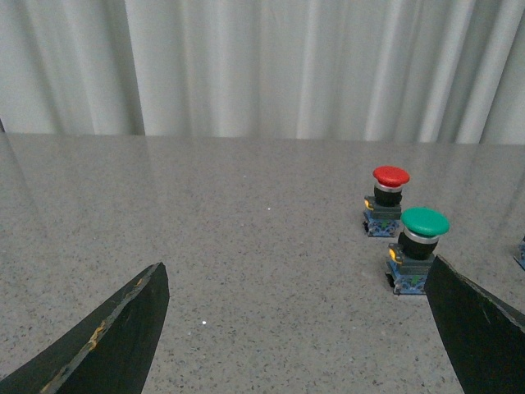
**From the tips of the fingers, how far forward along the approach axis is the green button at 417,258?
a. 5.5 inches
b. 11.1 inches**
a. 5.5 inches

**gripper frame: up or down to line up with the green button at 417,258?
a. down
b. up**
a. down

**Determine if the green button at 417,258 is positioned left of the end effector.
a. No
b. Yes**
a. No

